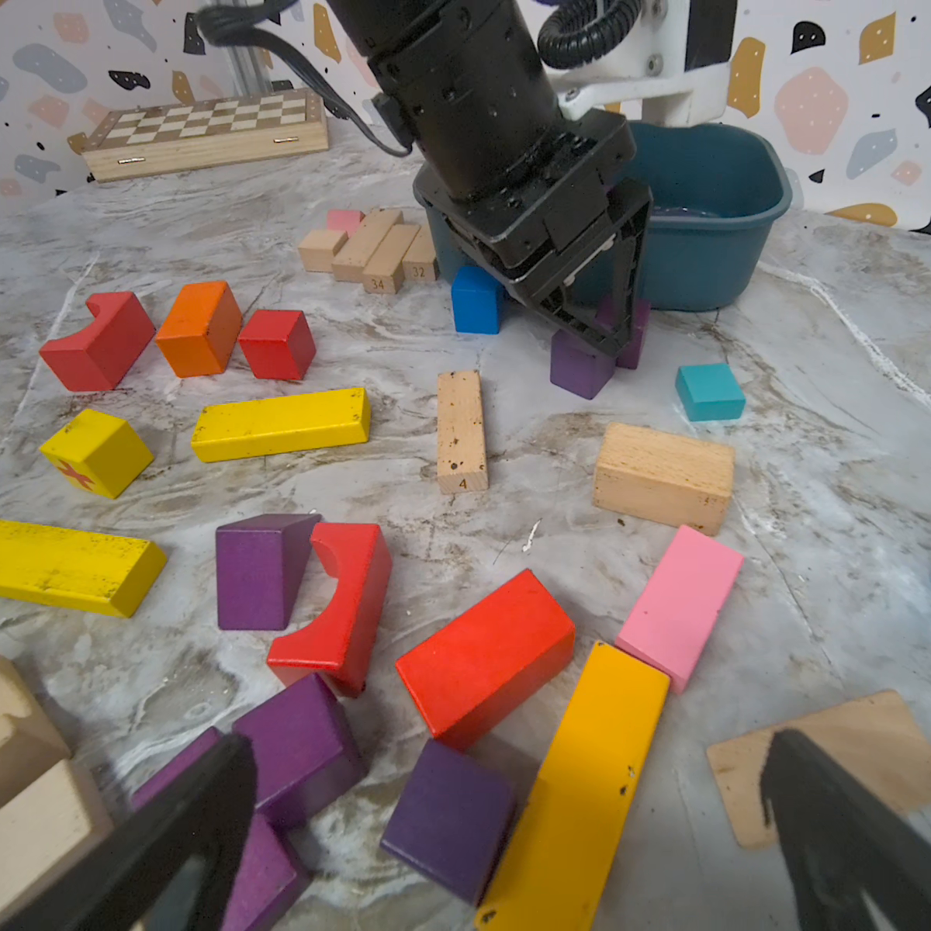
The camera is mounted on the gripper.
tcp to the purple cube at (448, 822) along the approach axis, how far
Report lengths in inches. 1.1
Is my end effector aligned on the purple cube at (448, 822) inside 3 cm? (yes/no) No
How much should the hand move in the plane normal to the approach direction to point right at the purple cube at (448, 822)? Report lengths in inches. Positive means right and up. -0.8, -2.6
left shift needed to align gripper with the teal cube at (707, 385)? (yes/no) No
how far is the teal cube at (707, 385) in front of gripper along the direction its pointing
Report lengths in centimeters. 21.3
